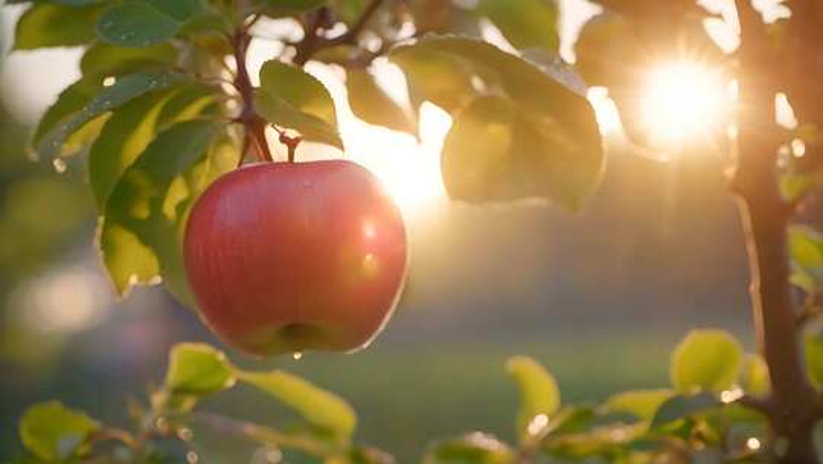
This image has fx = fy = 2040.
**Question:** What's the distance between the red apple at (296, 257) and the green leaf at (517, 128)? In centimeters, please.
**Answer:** 10.1 centimetres.

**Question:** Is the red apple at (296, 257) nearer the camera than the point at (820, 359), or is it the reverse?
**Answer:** The red apple at (296, 257).

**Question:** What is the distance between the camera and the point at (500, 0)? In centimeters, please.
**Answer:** 77.7 centimetres.

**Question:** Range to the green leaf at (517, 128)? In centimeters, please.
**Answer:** 73.0 centimetres.

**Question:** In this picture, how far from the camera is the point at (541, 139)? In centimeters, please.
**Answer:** 70.7 centimetres.

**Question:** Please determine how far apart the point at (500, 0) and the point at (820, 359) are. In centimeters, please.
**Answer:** 19.9 centimetres.

